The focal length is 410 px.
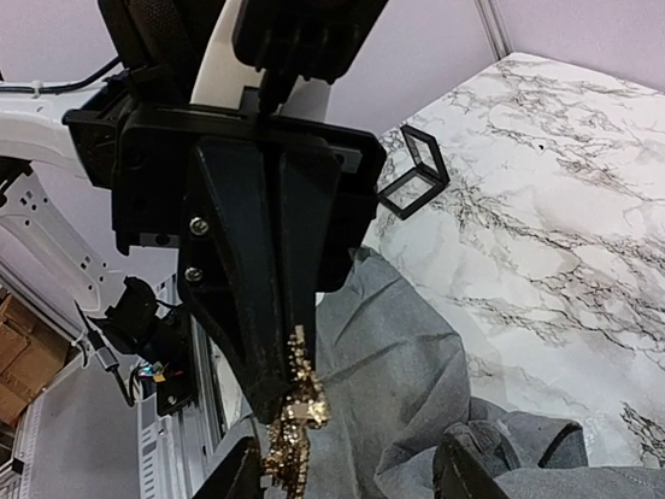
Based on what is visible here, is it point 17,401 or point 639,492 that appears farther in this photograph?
point 17,401

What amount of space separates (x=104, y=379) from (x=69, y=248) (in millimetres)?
337

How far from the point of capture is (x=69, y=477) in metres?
0.491

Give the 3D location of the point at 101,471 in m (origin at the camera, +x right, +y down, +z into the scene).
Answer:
(-0.333, 0.320, 0.468)

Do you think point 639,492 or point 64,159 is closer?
point 639,492

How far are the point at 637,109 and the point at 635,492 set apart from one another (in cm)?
48.3

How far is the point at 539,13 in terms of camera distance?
550 millimetres

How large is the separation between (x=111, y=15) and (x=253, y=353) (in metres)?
0.187

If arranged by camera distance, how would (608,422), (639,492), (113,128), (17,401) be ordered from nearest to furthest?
(639,492) < (113,128) < (608,422) < (17,401)

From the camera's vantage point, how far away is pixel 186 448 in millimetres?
435

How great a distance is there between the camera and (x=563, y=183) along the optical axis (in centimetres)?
40.9

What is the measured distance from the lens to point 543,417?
0.243 metres

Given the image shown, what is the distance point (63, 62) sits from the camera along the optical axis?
0.486 m

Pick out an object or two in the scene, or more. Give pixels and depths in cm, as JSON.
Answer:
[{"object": "brooch", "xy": [294, 432], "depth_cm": 8.1}, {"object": "garment", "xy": [424, 365], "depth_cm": 30.1}]

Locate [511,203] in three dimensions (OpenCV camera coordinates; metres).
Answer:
(0.201, -0.052, 0.432)

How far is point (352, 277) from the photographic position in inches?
14.26

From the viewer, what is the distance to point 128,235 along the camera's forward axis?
146mm

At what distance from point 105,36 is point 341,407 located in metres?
0.587
